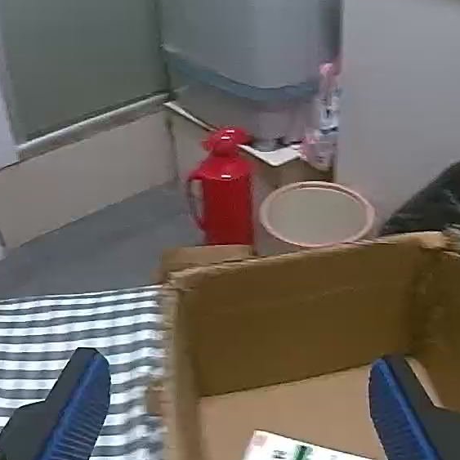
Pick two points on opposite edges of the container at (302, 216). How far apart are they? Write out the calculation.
Actual span ≈ 24.1 cm
Edges: (260, 221), (372, 208)
Span in pixels = √((372 - 260)² + (221 - 208)²) = 113 px
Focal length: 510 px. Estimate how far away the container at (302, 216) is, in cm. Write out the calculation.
Distance from the camera = focal length × actual span / span in pixels = 510 × 24.1 / 113 = 108.8 cm
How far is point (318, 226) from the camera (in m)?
1.062
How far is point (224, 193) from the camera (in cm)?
109.5
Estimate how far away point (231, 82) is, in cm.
111.1
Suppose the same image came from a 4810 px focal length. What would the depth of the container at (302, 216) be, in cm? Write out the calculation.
Distance from the camera = focal length × actual span / span in pixels = 4810 × 24.1 / 113 = 1025.8 cm
